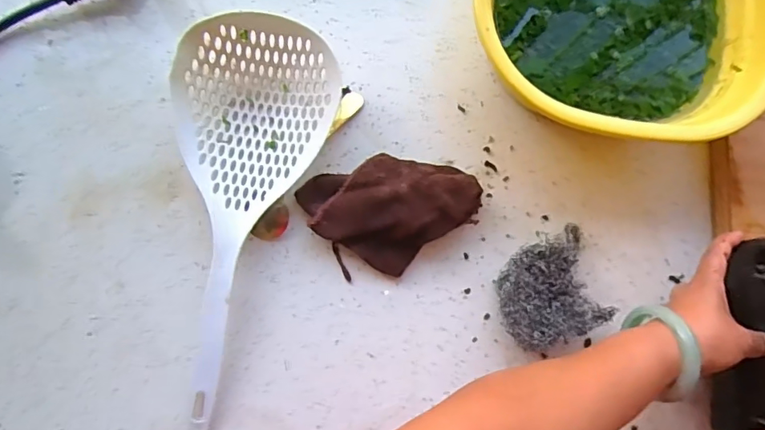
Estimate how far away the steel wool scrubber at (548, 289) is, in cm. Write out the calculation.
Edge pixels: (574, 223), (526, 350)
Physical span ≈ 11.6 cm
Span in pixels = √((574 - 526)² + (350 - 223)²) = 136 px
Focal length ≈ 510 px
Distance = focal length · physical span / span in pixels = 510 · 11.6 / 136 = 43.5 cm
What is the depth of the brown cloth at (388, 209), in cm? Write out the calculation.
Edge pixels: (342, 272), (476, 177)
Physical span ≈ 13.9 cm
Span in pixels = √((476 - 342)² + (272 - 177)²) = 164 px
Distance = focal length · physical span / span in pixels = 510 · 13.9 / 164 = 43.2 cm
